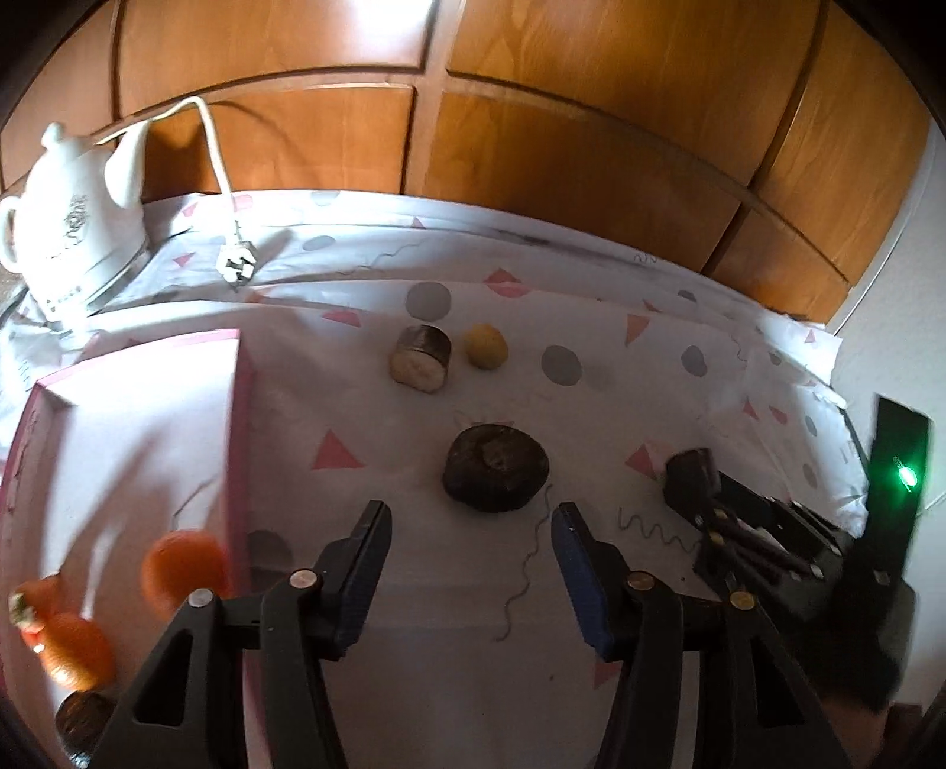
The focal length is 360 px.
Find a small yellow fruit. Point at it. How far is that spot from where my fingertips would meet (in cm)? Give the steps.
Where the fingertips would meet: at (468, 505), depth ≈ 13.1 cm
Small yellow fruit: at (485, 346), depth ≈ 22.0 cm
Forward = object depth − fingertip depth = 22.0 − 13.1 = 8.9 cm
Right of the fingertips ≈ 1.0 cm
Down from the fingertips ≈ -7.4 cm
Total distance = √(forward² + right² + down²) = √(8.9² + 1.0² + (-7.4)²) = 11.6 cm
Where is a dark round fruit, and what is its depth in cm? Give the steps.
Pixel: (495, 468)
Edge pixels: (449, 448), (539, 488)
Apparent size = √((539 − 449)² + (488 − 448)²) = 98 px
Real size ≈ 4.6 cm
Depth = focal length × real size / apparent size = 360 × 4.6 / 98 = 16.9 cm
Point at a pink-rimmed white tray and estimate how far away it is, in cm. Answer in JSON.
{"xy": [239, 414], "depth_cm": 14.5}
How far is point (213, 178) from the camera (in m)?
0.257
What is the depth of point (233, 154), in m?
0.243
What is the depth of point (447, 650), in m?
0.125
